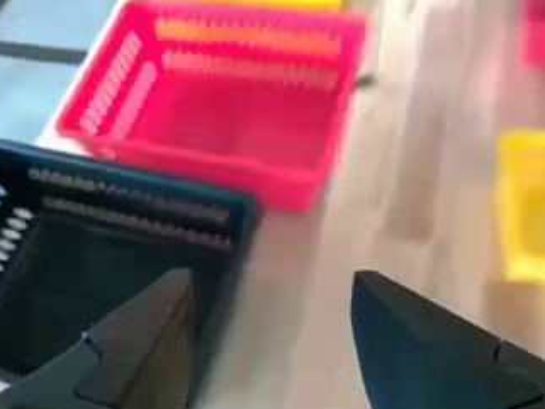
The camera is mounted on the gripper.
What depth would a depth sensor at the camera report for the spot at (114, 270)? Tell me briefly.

Somewhere near 0.302 metres.

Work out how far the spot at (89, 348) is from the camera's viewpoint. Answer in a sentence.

I'd say 0.069 metres.

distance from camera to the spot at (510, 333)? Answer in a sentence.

I'd estimate 0.418 metres.

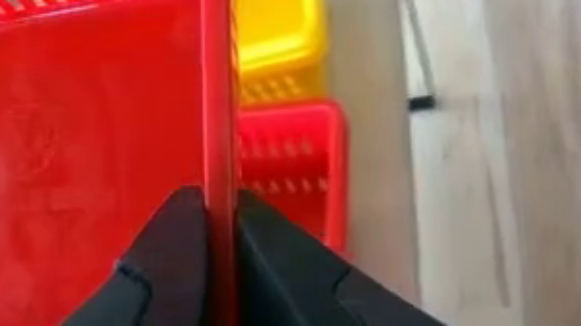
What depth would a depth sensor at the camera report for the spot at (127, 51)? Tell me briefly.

Somewhere near 0.175 metres.

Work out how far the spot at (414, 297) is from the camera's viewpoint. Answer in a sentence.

I'd say 0.259 metres.

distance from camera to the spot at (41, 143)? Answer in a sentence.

I'd estimate 0.175 metres.

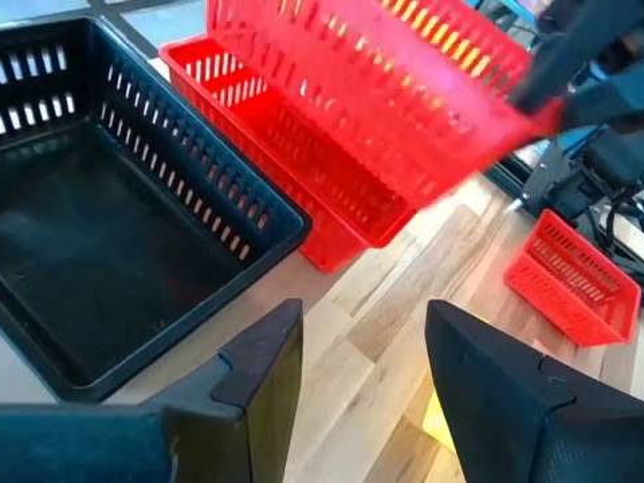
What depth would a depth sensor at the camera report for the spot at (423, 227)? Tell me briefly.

Somewhere near 0.533 metres.

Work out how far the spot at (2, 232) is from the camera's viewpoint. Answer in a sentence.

I'd say 0.196 metres.

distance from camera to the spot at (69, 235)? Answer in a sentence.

I'd estimate 0.208 metres.

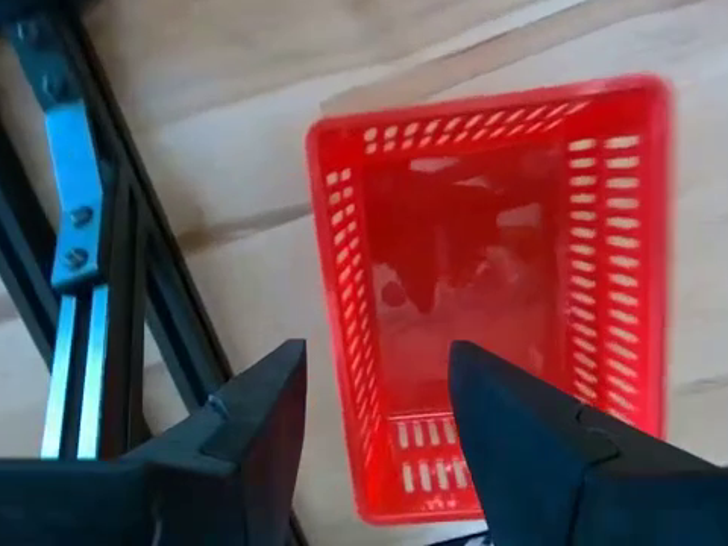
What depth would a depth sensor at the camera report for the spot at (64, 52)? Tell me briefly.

Somewhere near 0.184 metres.

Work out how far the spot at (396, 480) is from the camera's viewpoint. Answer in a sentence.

I'd say 0.212 metres.

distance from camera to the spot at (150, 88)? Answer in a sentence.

I'd estimate 0.211 metres.

